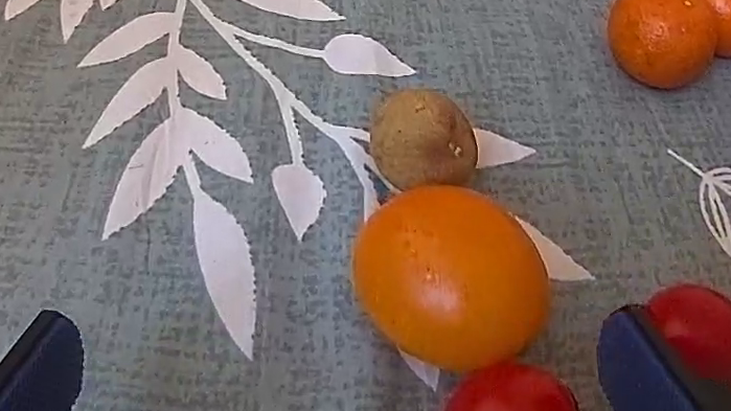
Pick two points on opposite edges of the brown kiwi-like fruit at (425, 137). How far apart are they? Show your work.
Physical size ≈ 2.7 cm
Endpoints: (369, 142), (475, 133)
Size in pixels = √((475 - 369)² + (142 - 133)²) = 106 px
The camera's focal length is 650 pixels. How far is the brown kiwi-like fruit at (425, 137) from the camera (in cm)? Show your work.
Distance = focal length × physical size / size in pixels = 650 × 2.7 / 106 = 16.6 cm
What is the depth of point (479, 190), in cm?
17.2
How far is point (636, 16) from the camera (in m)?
0.192
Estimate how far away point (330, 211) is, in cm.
16.5
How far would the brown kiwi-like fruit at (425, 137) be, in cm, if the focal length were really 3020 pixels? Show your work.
Distance = focal length × physical size / size in pixels = 3020 × 2.7 / 106 = 76.9 cm
